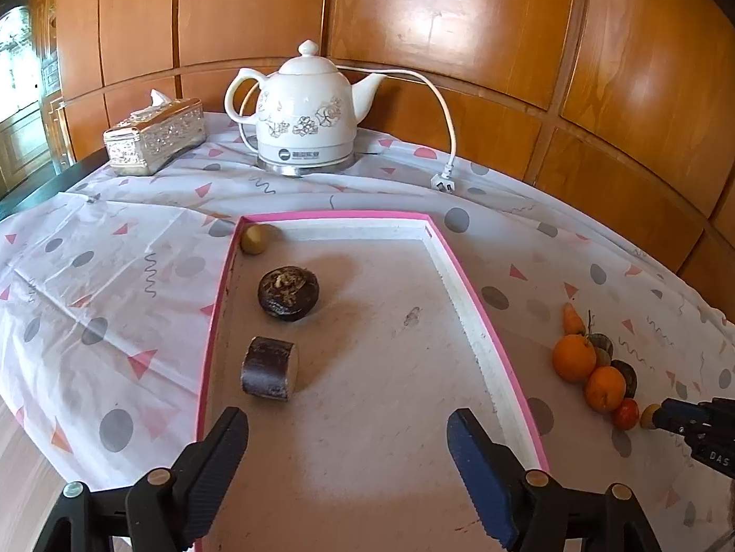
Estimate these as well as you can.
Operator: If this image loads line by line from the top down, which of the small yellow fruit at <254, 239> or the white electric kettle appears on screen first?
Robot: the white electric kettle
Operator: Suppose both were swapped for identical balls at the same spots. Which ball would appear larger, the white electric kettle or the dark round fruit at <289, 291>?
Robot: the dark round fruit
